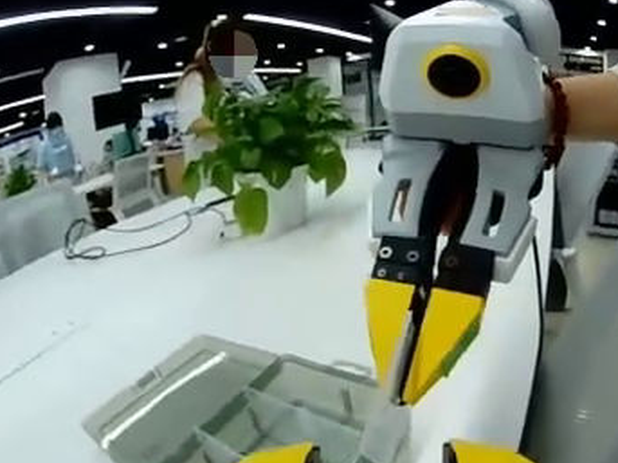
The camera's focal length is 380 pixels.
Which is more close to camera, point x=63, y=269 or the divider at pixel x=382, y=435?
divider at pixel x=382, y=435
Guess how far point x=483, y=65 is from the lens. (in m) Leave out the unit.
0.133
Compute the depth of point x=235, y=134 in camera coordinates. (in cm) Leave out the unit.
71.3
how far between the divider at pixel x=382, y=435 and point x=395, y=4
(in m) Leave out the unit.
5.828
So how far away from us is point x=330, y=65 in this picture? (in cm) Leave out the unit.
550.5
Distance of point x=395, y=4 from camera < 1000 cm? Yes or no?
Yes.
